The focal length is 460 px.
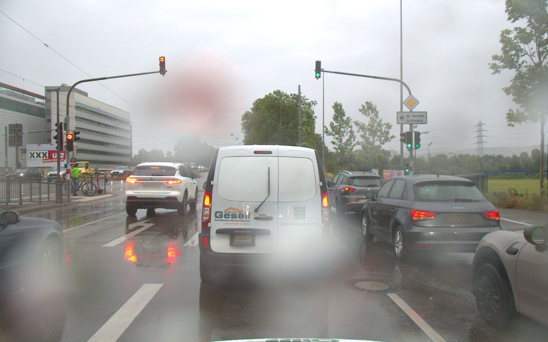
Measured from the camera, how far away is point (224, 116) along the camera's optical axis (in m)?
5.74

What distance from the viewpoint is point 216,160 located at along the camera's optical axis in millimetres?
5840

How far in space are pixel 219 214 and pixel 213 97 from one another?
1.39 meters

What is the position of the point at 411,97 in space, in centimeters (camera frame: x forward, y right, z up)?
(2327, 670, 339)

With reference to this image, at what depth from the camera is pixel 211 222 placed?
5.78m

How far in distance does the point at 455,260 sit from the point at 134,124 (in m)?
10.3

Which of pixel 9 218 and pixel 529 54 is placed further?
pixel 529 54

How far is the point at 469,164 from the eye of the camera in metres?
22.5

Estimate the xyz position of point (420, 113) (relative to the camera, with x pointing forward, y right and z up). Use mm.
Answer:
(23166, 7123, 2614)

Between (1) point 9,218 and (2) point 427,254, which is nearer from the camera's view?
(1) point 9,218

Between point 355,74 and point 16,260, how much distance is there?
20.5 m

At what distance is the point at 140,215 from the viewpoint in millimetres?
14120

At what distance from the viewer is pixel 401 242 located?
7306 mm

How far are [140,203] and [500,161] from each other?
16.8 meters

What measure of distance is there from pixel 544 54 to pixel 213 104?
15.9 metres

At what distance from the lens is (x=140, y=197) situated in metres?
14.0

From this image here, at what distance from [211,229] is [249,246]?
1.67ft

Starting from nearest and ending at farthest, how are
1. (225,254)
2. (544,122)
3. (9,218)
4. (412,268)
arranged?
(9,218), (225,254), (412,268), (544,122)

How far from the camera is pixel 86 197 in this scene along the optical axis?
22768mm

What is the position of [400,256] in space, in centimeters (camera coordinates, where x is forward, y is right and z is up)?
(756, 199, -138)

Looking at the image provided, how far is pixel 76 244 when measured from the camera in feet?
74.9

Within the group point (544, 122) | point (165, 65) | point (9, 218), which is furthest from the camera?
point (165, 65)

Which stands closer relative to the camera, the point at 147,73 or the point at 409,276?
the point at 409,276
